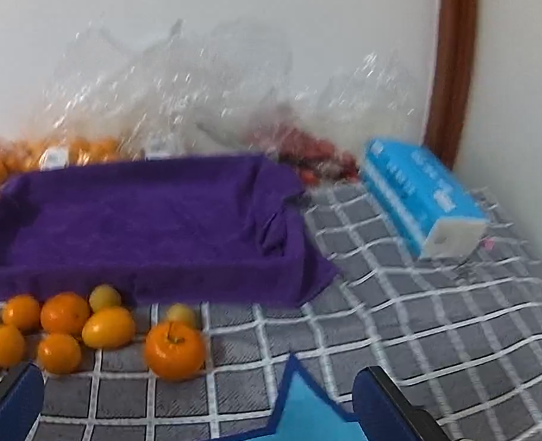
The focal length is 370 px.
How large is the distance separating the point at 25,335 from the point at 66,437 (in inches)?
4.23

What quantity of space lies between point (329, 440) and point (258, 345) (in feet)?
0.297

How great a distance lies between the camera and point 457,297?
31.6cm

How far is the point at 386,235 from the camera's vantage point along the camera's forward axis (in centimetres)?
38.0

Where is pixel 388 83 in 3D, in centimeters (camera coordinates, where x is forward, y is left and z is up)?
(50.1, -18.0, 20.3)

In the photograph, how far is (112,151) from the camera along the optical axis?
48.8cm

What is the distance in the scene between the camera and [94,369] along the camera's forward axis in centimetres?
23.3

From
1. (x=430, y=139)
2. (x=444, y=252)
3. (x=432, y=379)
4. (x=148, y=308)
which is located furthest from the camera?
(x=430, y=139)

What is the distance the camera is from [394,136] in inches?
23.71

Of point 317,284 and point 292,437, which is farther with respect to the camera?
point 317,284

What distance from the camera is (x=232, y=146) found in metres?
0.478

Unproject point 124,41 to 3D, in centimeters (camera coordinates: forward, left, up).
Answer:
(49.2, 21.2, 28.7)

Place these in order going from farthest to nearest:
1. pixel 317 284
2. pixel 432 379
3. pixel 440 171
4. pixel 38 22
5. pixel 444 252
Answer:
pixel 38 22 → pixel 440 171 → pixel 444 252 → pixel 317 284 → pixel 432 379

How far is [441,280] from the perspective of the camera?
1.096 feet

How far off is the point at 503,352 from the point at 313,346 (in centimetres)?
18.1

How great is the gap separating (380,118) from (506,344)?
380 millimetres

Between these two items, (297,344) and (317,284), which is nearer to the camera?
(297,344)

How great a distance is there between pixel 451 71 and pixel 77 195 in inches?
25.36

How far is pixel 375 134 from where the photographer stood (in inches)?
22.27

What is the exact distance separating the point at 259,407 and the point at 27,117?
587 mm

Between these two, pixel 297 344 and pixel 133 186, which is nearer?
pixel 297 344

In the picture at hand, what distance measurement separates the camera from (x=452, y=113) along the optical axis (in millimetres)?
605

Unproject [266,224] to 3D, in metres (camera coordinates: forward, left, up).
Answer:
(0.365, 0.004, -0.004)
